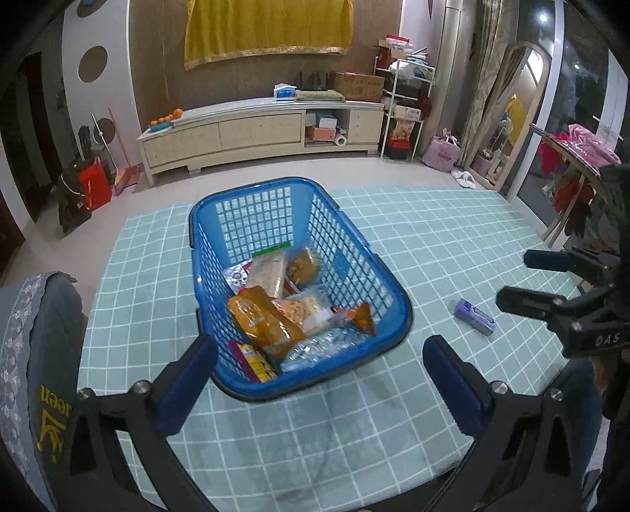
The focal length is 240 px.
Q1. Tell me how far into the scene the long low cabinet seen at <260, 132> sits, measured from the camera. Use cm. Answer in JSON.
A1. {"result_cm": 131}

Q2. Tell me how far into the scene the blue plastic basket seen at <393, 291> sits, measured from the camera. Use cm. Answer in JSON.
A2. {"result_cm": 20}

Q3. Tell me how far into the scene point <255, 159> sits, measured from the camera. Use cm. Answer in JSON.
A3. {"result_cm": 149}

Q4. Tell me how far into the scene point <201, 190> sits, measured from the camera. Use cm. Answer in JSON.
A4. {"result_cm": 126}

